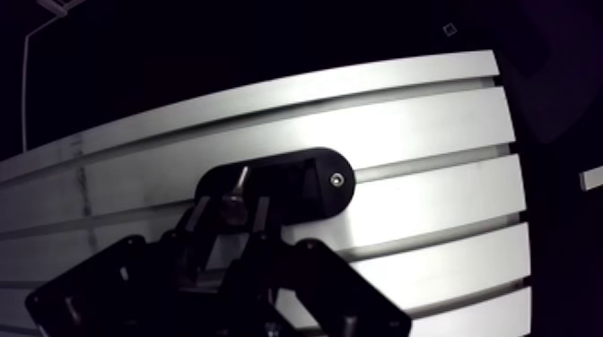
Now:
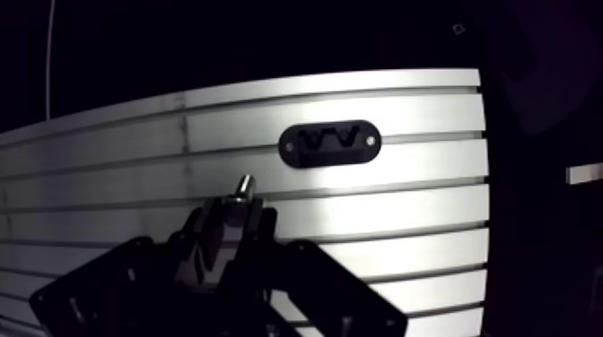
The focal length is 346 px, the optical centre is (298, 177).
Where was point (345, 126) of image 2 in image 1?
[297, 160]
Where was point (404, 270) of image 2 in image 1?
out of view
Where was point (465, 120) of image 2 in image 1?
[485, 129]
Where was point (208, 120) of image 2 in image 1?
[109, 169]
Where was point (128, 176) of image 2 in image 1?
[34, 247]
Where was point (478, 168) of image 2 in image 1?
[512, 199]
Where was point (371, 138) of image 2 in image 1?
[338, 176]
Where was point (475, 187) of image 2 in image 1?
[510, 230]
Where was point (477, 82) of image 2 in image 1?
[495, 71]
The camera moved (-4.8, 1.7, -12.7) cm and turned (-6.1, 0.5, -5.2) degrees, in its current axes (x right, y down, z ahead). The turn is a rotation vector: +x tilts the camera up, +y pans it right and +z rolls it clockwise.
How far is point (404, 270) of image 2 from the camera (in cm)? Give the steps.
In image 1: out of view, so can't triangulate
Depth by eye: about 35.2 cm
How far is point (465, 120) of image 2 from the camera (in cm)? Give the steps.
In image 1: (485, 129)
Lens distortion: too large to triangulate
Depth by eye: about 33.6 cm
